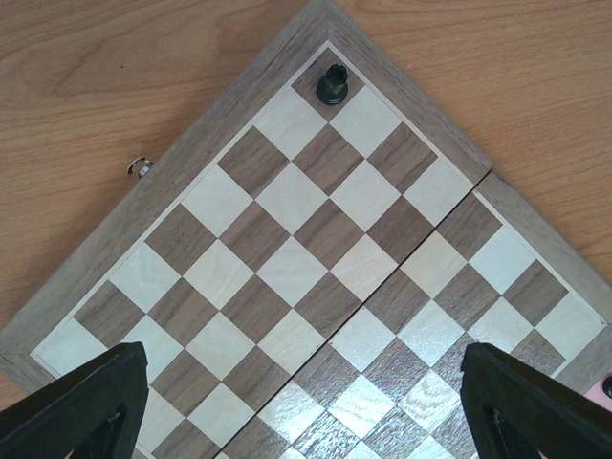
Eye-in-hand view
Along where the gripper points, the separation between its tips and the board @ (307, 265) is 12 cm.
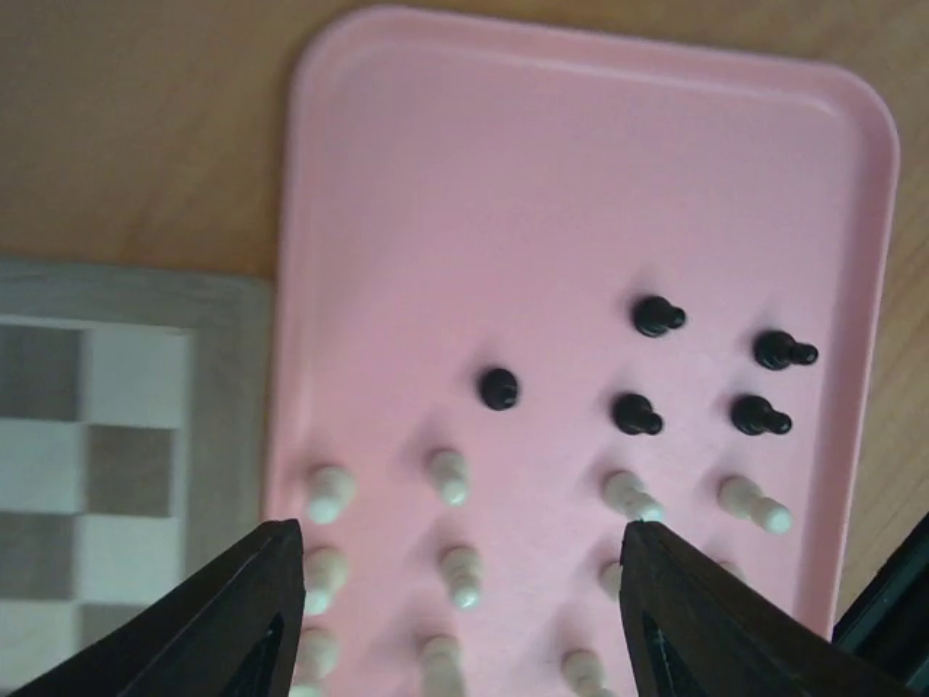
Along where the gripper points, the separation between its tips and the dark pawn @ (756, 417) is 11 cm.
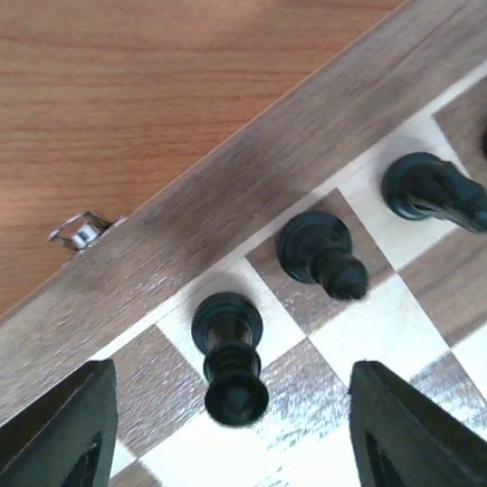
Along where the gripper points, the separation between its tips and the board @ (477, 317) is 3 cm.
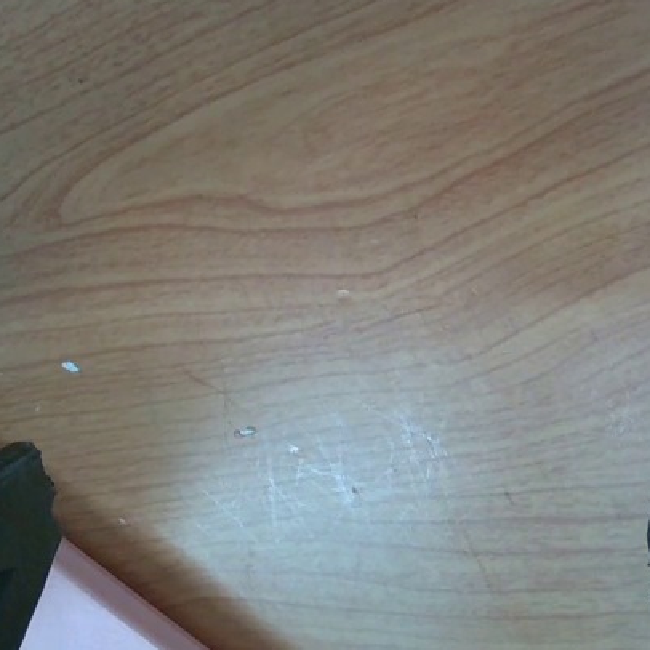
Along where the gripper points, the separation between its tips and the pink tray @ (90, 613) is 5 cm.
